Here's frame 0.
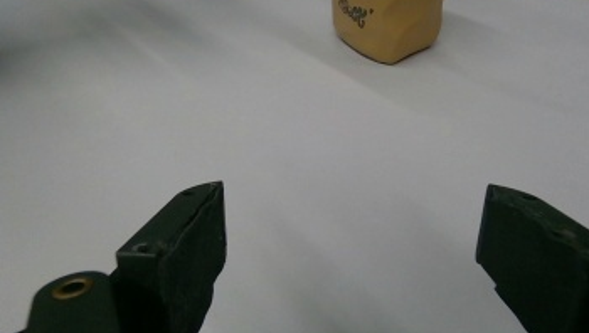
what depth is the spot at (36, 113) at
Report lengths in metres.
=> 0.281
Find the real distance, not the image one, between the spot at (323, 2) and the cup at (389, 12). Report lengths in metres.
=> 0.126
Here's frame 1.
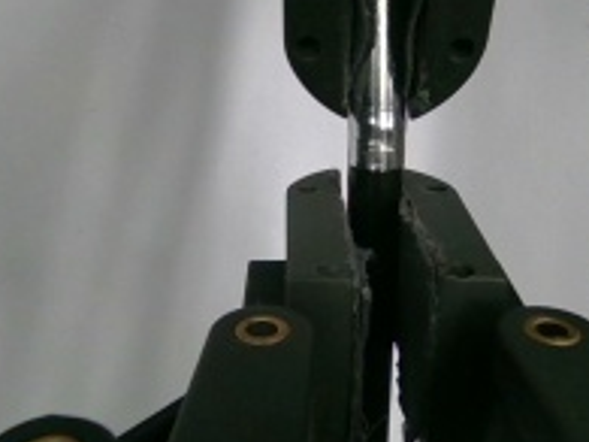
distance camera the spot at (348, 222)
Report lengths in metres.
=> 0.093
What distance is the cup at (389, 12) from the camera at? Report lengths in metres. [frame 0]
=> 0.240
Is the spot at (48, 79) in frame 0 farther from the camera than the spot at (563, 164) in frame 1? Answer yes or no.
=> Yes.
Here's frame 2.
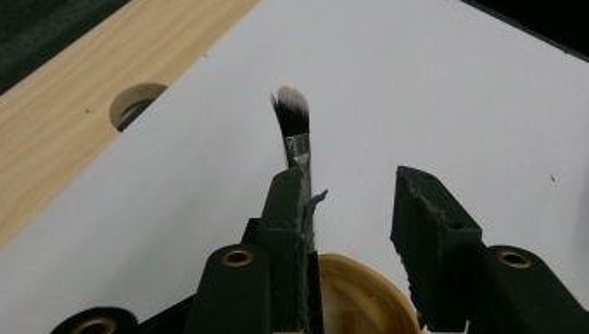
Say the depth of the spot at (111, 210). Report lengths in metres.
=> 0.218
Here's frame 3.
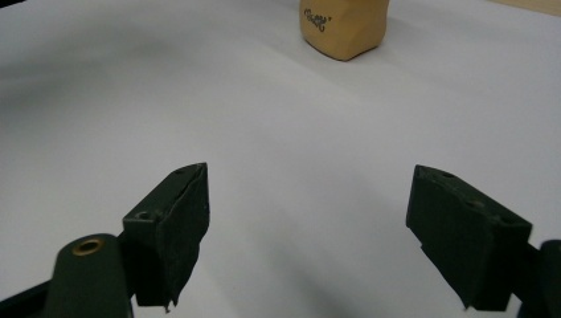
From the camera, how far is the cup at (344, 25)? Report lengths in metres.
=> 0.242
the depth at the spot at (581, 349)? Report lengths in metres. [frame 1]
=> 0.066
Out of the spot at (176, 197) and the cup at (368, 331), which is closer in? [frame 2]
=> cup at (368, 331)
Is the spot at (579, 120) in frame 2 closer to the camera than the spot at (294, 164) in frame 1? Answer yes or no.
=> No.
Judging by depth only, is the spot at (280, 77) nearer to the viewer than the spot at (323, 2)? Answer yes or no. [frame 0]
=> Yes.
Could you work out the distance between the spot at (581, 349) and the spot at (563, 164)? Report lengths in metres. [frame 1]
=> 0.142
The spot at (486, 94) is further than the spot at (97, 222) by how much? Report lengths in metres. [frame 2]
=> 0.078
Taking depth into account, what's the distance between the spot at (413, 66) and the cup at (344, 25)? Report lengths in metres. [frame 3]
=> 0.071
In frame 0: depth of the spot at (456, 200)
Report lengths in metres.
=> 0.181
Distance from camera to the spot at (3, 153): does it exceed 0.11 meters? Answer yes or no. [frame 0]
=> Yes.
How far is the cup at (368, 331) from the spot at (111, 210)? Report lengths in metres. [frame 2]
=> 0.156
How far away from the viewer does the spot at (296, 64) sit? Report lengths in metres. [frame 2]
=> 0.287
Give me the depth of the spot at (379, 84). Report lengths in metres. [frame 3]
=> 0.242
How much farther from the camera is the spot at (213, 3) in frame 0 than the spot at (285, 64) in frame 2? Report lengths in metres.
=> 0.089
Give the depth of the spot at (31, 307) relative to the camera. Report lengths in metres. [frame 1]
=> 0.180
